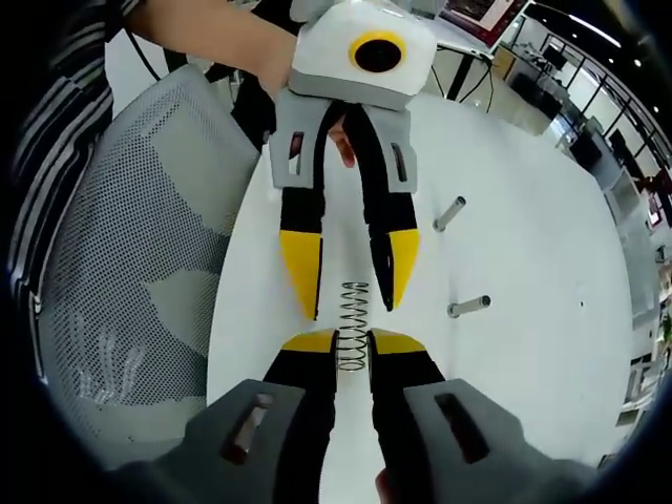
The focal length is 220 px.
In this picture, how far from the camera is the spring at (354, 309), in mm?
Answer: roughly 214 mm
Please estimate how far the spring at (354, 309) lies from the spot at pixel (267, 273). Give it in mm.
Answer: roughly 97 mm
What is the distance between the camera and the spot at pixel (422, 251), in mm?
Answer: roughly 253 mm
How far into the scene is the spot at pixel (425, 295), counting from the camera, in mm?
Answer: roughly 228 mm
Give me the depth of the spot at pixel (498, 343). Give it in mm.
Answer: roughly 205 mm
